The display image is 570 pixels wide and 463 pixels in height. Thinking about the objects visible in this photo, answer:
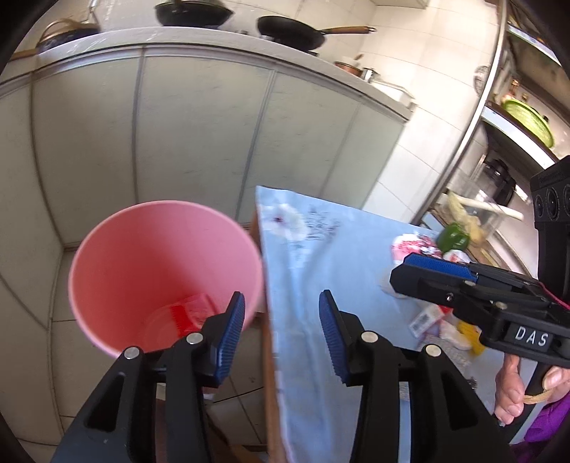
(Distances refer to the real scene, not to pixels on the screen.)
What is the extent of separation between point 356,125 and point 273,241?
78.6cm

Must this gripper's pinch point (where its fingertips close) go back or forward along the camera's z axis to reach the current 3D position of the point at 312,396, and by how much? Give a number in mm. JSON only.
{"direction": "forward", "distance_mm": 26}

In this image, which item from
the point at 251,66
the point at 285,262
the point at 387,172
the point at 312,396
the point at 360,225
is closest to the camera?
the point at 312,396

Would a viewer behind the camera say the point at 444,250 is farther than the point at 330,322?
Yes

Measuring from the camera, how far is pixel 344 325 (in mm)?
86

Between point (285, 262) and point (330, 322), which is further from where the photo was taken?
point (285, 262)

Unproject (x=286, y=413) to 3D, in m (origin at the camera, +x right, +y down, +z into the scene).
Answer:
(0.002, 0.137, 0.136)

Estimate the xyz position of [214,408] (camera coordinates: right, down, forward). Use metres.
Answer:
(-0.187, 0.455, 0.450)

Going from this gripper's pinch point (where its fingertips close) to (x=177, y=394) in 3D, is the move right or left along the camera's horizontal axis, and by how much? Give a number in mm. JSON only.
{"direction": "left", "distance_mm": 31}

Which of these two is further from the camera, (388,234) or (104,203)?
(104,203)

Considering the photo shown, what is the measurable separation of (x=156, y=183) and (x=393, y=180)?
111.3 centimetres

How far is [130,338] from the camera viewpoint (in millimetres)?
259

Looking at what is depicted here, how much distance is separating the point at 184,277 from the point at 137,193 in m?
0.459

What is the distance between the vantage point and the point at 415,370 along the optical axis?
0.061 m

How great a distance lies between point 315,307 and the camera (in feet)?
0.776

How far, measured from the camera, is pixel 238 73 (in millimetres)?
486

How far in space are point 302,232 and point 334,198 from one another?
0.830 metres

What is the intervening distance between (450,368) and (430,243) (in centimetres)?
39.6

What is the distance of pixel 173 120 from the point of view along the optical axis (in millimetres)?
507

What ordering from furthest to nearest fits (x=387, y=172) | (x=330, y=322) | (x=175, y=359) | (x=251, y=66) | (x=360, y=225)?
(x=387, y=172)
(x=251, y=66)
(x=360, y=225)
(x=330, y=322)
(x=175, y=359)

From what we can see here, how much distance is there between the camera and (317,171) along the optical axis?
2.986ft

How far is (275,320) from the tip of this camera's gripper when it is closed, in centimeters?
8.2

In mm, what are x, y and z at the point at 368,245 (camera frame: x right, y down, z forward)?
(145, 6, 358)

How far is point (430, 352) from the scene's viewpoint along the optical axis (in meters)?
0.061

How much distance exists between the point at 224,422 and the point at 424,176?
1.271 m

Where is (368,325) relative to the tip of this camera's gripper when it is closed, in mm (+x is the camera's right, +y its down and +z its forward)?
(103, 67, 108)

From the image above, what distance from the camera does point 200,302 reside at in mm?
369
